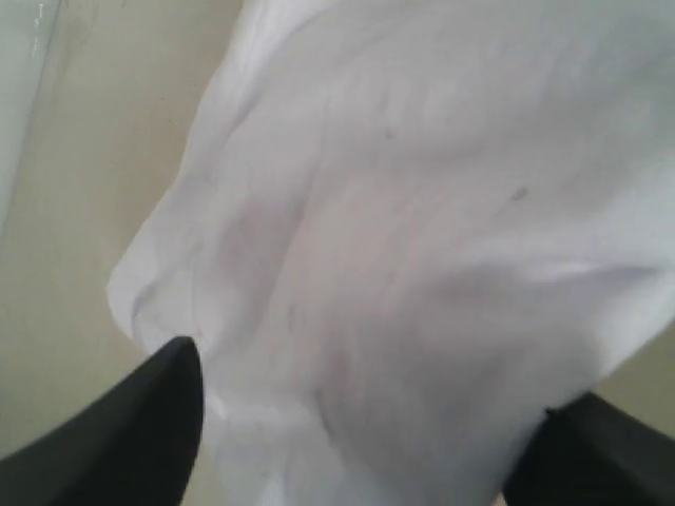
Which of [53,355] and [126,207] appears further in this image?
[53,355]

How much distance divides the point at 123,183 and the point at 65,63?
22.2 centimetres

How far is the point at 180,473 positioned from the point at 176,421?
1.2 centimetres

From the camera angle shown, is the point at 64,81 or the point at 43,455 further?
the point at 64,81

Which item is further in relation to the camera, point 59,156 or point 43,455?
point 59,156

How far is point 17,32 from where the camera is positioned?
56.7cm

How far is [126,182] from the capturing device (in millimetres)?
395

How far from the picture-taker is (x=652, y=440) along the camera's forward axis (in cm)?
7.4

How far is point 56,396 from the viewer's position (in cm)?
44.4

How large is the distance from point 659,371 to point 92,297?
393 millimetres

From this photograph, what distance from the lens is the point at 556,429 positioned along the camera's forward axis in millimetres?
82

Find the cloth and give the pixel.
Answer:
(422, 211)

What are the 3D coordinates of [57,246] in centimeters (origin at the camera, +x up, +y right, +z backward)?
(-1.3, -25.8, -48.6)

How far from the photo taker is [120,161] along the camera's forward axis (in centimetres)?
40.7

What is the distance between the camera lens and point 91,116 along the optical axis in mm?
464

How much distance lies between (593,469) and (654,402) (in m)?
0.084

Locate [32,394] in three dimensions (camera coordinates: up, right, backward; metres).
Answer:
(-0.152, -0.283, -0.489)

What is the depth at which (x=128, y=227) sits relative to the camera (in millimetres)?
383
